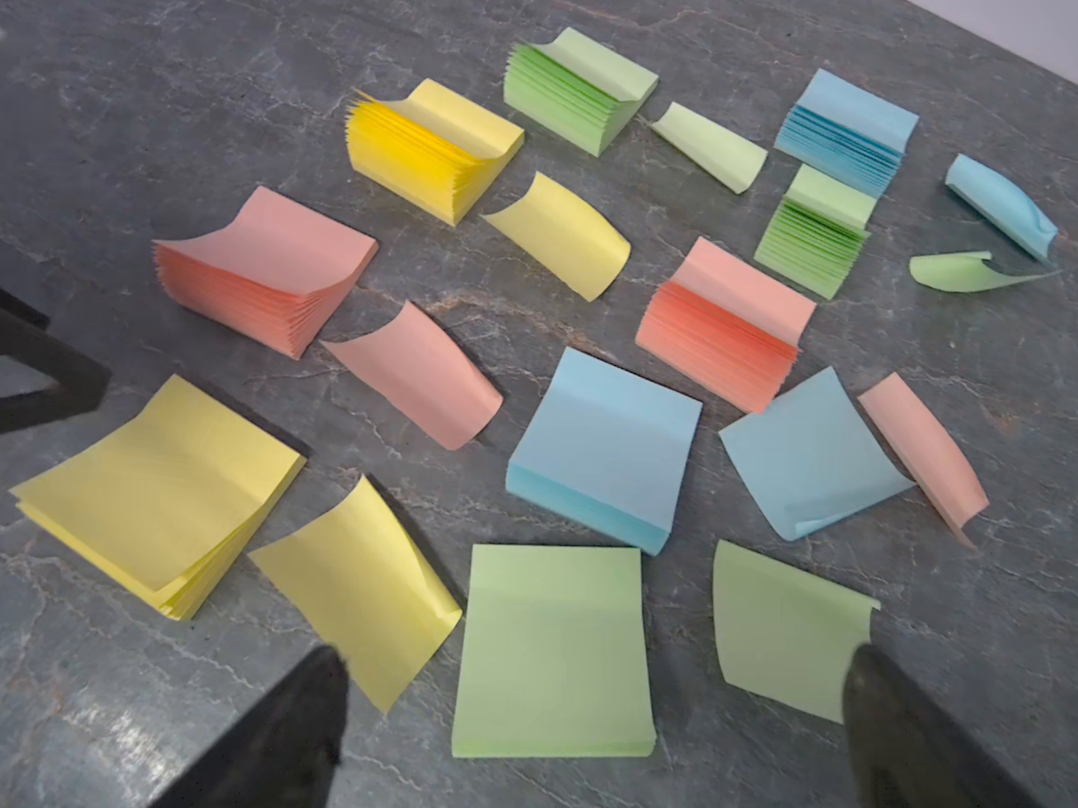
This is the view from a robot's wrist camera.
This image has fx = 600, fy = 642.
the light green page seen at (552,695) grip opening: 8 cm.
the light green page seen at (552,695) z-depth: 24 cm.
